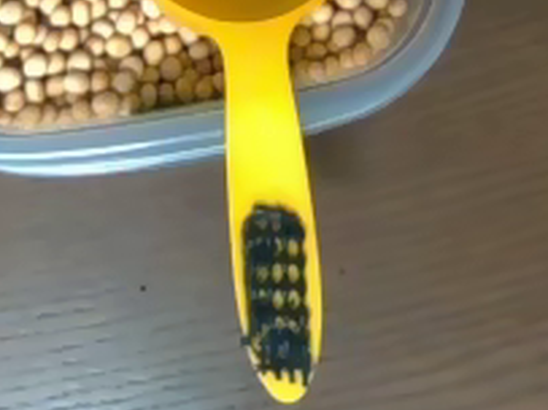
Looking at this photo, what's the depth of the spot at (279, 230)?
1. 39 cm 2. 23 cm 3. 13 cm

2

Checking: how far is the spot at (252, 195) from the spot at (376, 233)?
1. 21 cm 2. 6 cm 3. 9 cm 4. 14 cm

3

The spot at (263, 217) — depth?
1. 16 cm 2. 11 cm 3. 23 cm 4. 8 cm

3

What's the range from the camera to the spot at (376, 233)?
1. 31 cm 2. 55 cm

1

